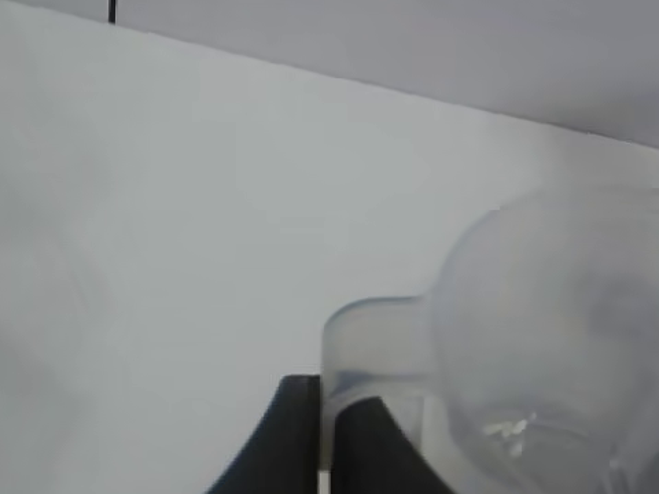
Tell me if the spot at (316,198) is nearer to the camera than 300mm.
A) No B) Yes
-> A
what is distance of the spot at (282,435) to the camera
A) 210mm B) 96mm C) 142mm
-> B
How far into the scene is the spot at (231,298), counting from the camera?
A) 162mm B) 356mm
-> B
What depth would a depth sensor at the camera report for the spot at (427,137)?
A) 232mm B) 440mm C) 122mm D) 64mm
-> B
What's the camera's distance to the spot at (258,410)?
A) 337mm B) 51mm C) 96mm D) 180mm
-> A
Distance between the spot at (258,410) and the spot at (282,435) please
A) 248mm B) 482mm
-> A
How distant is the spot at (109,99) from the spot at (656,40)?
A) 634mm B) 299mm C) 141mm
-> B
